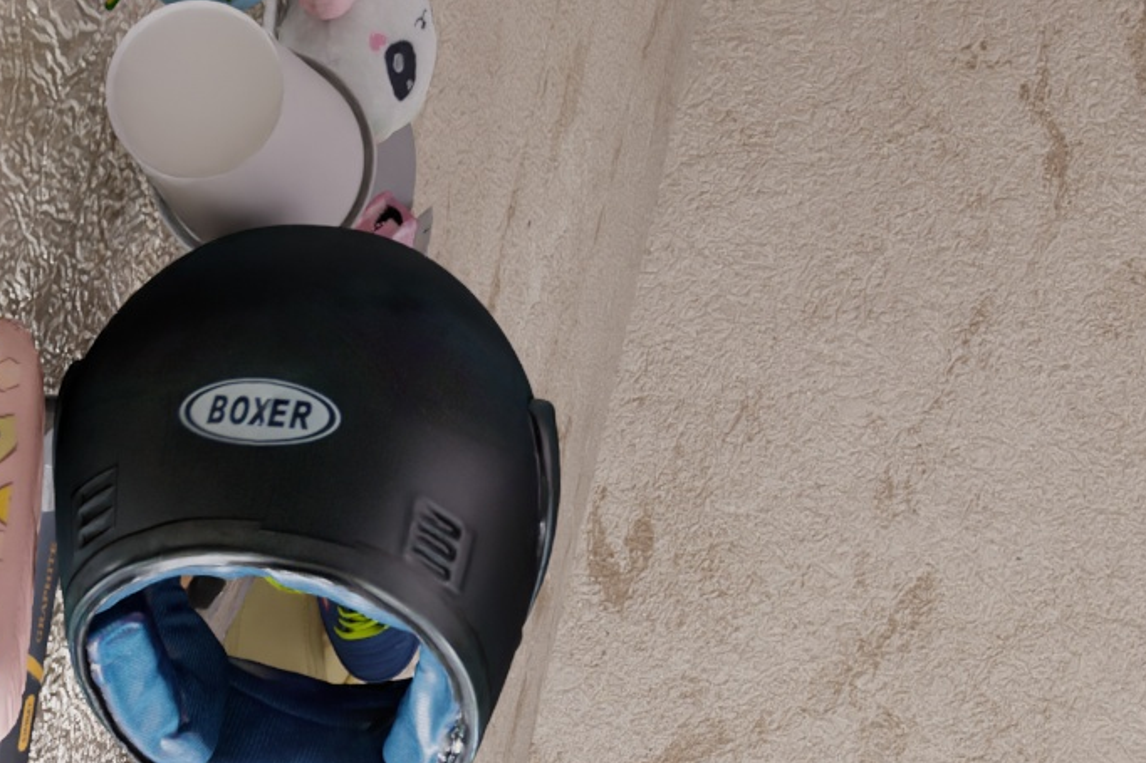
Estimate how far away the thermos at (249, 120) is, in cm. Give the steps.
Edges: (108, 120), (355, 120)
Actual span across the line of sight ≈ 12.7 cm
Span in pixels = 355 - 108 = 247 px
Focal length ≈ 1540 px
Distance from the camera = focal length · actual span / span in pixels = 1540 · 12.7 / 247 = 79.2 cm
